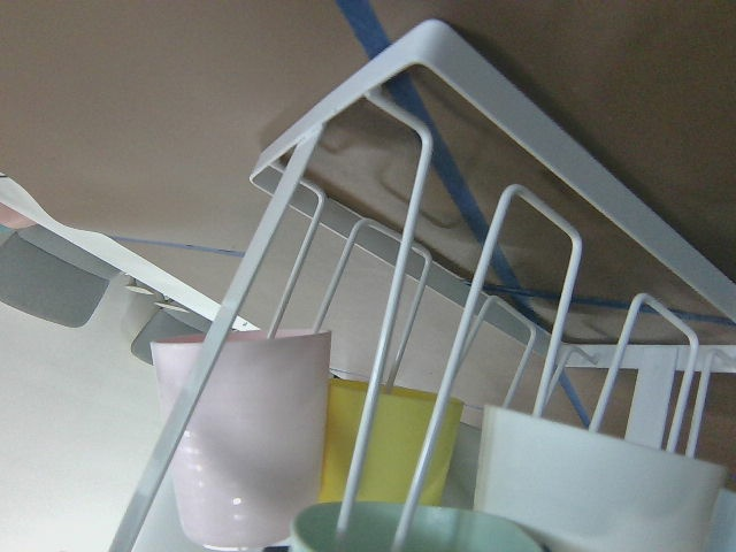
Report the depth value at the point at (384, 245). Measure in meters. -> 0.273
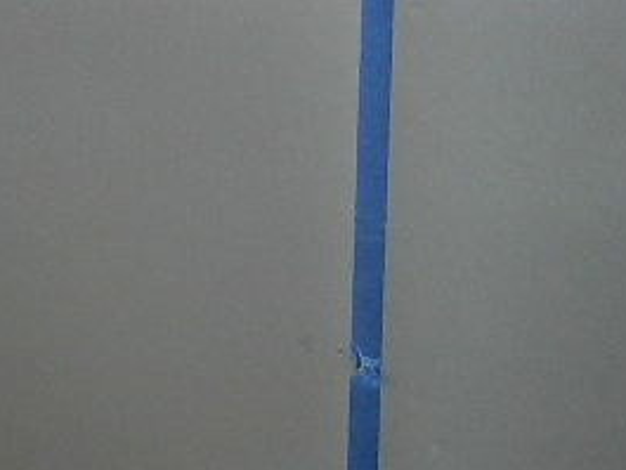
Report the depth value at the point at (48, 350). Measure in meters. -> 0.346
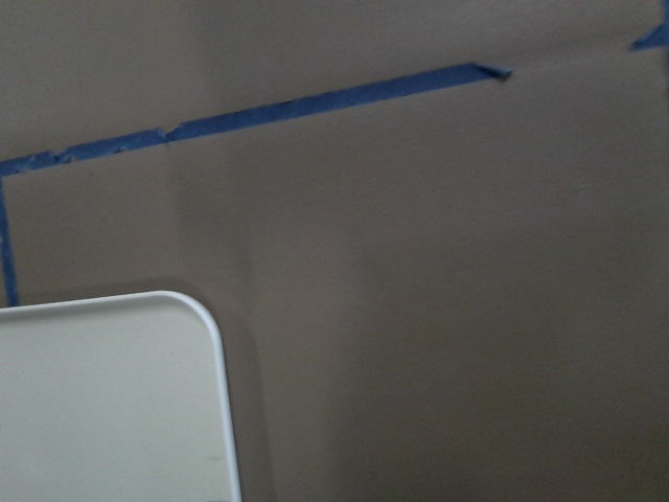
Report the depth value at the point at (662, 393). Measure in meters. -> 0.233
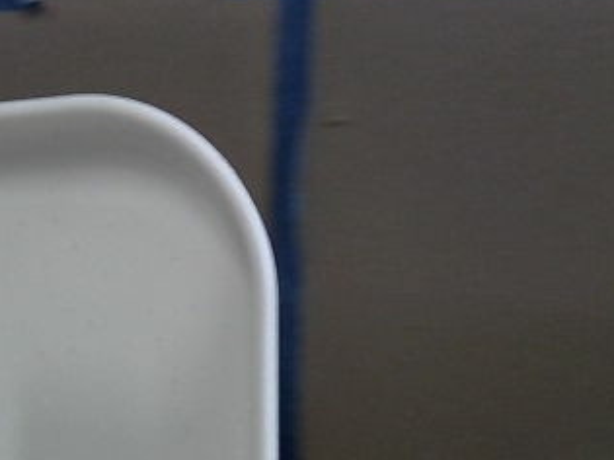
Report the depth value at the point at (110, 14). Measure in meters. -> 0.249
